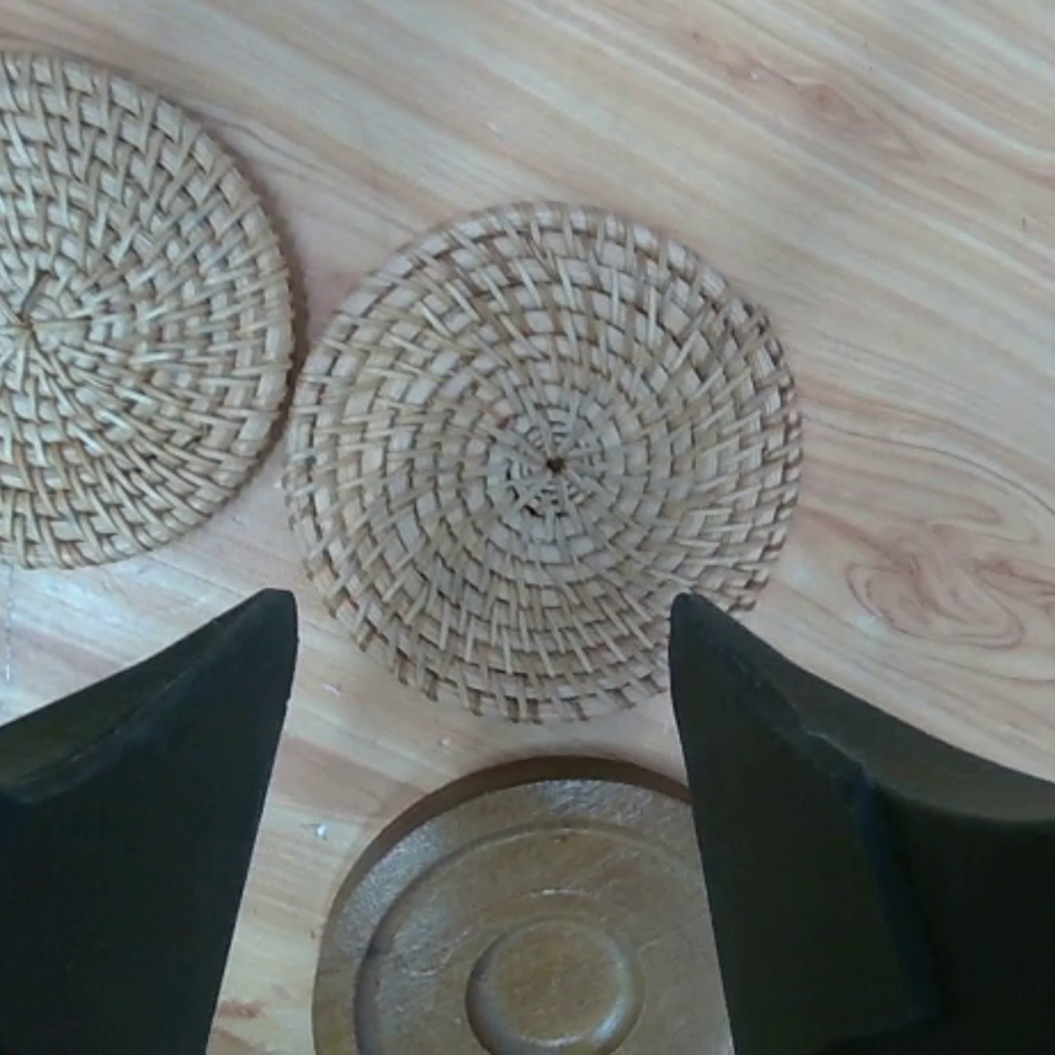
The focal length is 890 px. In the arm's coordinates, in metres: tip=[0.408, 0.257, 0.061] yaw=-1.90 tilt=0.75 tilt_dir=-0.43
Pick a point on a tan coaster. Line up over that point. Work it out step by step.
Tan coaster: at (550, 447)
Where the gripper would land: (468, 568)
Offset right in the picture ~ 0.017 m
Offset up in the picture ~ 0.026 m
Picture right, in the arm's axes = (cos(yaw), sin(yaw)) = (cos(-1.90), sin(-1.90)) = (-0.323, -0.946)
Picture up, in the arm's axes = (-sin(yaw), cos(yaw)) = (0.946, -0.323)
Move = offset right * picture right + offset up * picture up = 0.017 * (-0.323, -0.946) + 0.026 * (0.946, -0.323) = (0.019, -0.024) m
New position = tip + move = (0.408, 0.257) + (0.019, -0.024) = (0.427, 0.233) m
Distance to move = sqrt(0.019**2 + (-0.024)**2) = 0.031 m
Lined up already (within 0.02 m)? 0.031 >= 0.02, so no
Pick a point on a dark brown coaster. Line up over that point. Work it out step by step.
Dark brown coaster: at (525, 941)
Where the gripper would land: (468, 568)
Offset right in the picture ~ 0.013 m
Offset up in the picture ~ -0.085 m
Picture right, in the arm's axes = (cos(yaw), sin(yaw)) = (cos(-1.90), sin(-1.90)) = (-0.323, -0.946)
Picture up, in the arm's axes = (-sin(yaw), cos(yaw)) = (0.946, -0.323)
Move = offset right * picture right + offset up * picture up = 0.013 * (-0.323, -0.946) + (-0.085) * (0.946, -0.323) = (-0.085, 0.015) m
New position = tip + move = (0.408, 0.257) + (-0.085, 0.015) = (0.323, 0.272) m
Distance to move = sqrt((-0.085)**2 + 0.015**2) = 0.086 m
Lined up already (within 0.02 m)? 0.086 >= 0.02, so no
